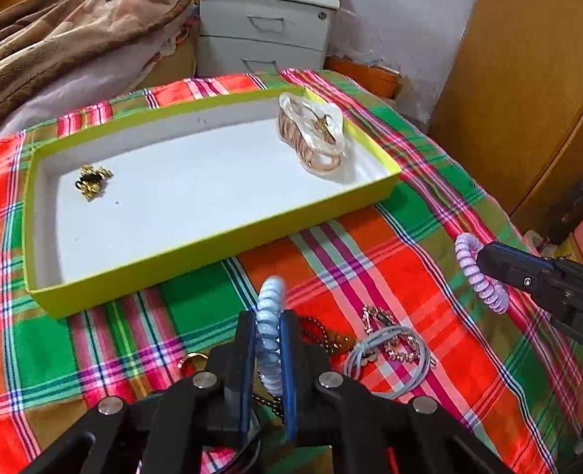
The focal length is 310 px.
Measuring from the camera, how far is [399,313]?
196 mm

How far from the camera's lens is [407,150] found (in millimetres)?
318

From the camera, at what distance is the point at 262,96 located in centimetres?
28.5

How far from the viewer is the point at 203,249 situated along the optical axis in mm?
169

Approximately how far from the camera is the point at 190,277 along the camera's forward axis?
0.597 feet

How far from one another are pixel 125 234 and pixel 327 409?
177mm

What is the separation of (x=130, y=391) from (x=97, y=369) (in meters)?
0.024

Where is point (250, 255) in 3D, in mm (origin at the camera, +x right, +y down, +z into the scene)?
(-27, 12, 199)

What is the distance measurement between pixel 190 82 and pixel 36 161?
204 millimetres

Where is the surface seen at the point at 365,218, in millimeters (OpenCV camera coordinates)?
(60, -15, 242)

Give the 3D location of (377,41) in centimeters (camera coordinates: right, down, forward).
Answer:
(38.7, -83.6, 108.9)

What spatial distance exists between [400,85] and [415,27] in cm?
30.2

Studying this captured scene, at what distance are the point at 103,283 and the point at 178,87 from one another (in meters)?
0.265

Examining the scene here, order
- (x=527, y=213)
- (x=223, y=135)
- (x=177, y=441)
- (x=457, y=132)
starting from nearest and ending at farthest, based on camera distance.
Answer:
(x=177, y=441) < (x=223, y=135) < (x=527, y=213) < (x=457, y=132)

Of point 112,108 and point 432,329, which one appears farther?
point 112,108

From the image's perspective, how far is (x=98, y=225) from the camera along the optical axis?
186 millimetres

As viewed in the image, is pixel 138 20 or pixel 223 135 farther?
pixel 138 20

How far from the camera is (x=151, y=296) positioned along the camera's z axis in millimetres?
168

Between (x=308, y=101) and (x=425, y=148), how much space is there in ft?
0.521

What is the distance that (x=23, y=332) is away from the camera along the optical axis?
0.422ft

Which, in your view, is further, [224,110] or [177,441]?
[224,110]

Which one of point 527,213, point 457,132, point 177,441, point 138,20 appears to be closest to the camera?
point 177,441

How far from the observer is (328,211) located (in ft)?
0.710
